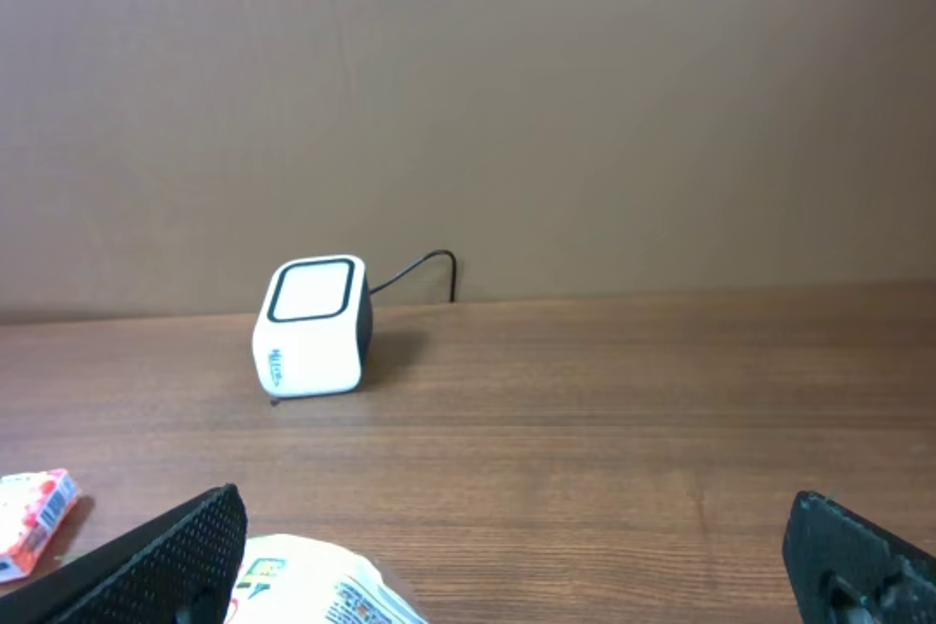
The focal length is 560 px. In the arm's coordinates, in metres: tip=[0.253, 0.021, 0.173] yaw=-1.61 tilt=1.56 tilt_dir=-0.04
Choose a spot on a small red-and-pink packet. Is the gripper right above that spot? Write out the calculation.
Small red-and-pink packet: pixel (18, 505)
Going straight down, the gripper lands: below the picture
Error right in the picture: about -0.334 m
Error up in the picture: about 0.195 m
Picture right, in the arm's axes = (cos(yaw), sin(yaw)) = (cos(-1.61), sin(-1.61)) = (-0.039, -0.999)
Picture up, in the arm's axes = (-sin(yaw), cos(yaw)) = (0.999, -0.039)
Move = error right * picture right + error up * picture up = -0.334 * (-0.039, -0.999) + 0.195 * (0.999, -0.039) = (0.208, 0.326) m
New position = tip + move = (0.253, 0.021) + (0.208, 0.326) = (0.461, 0.347) m
Length of the move = sqrt(0.208^2 + 0.326^2) = 0.387 m
Lined up (within 0.02 m)? 0.387 >= 0.02, so no
